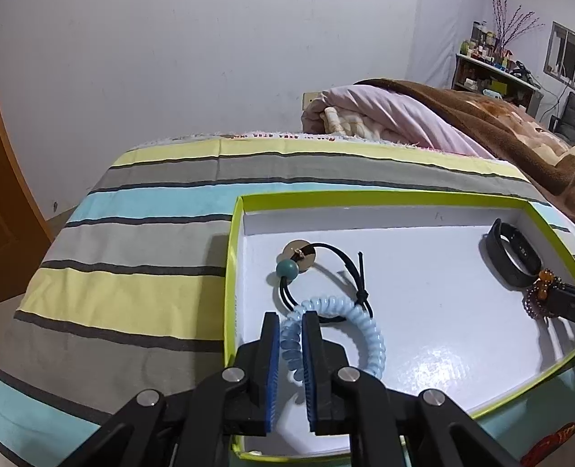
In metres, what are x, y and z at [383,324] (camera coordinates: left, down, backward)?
(-0.054, 0.051, -0.144)

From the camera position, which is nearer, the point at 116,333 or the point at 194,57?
the point at 116,333

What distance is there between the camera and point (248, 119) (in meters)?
1.176

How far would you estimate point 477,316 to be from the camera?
0.146 metres

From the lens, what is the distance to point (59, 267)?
0.536 feet

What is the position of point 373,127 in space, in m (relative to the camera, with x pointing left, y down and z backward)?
(-0.177, -0.222, -0.531)

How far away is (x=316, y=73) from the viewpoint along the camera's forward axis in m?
1.190

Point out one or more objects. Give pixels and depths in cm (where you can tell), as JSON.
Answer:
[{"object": "teal bead", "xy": [293, 270], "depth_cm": 16.0}, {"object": "black wristband", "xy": [513, 254]}, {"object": "pale blue spiral hair tie", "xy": [366, 335]}]

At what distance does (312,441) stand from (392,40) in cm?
179.8

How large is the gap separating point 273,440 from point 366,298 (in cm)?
9.2

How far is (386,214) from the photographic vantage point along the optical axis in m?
0.198

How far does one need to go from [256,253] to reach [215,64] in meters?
1.057

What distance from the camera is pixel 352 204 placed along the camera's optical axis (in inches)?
7.53

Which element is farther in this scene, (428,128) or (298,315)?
(428,128)

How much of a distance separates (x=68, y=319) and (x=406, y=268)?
0.228m

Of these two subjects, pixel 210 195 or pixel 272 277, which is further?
pixel 210 195

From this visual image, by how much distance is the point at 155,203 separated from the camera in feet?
0.733

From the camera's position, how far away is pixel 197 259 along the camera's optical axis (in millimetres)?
179
